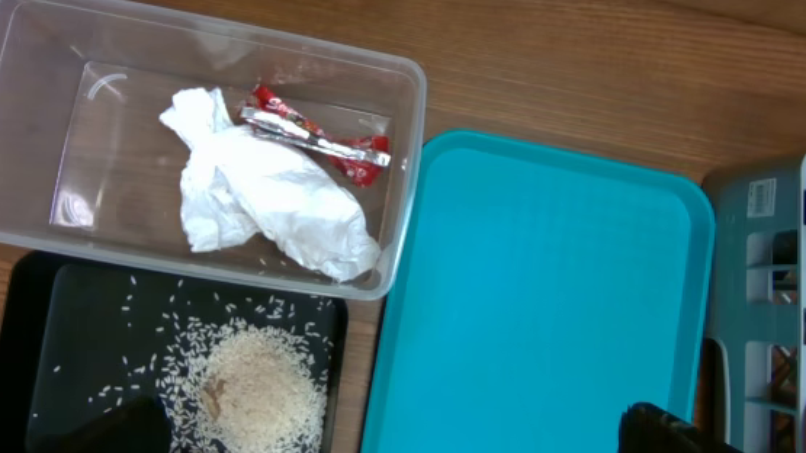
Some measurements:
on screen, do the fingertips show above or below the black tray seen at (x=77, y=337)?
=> Below.
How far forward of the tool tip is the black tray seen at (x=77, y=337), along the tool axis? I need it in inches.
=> 10 in.
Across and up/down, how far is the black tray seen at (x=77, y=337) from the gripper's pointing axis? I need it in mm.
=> 278 mm to the left, then 171 mm down.
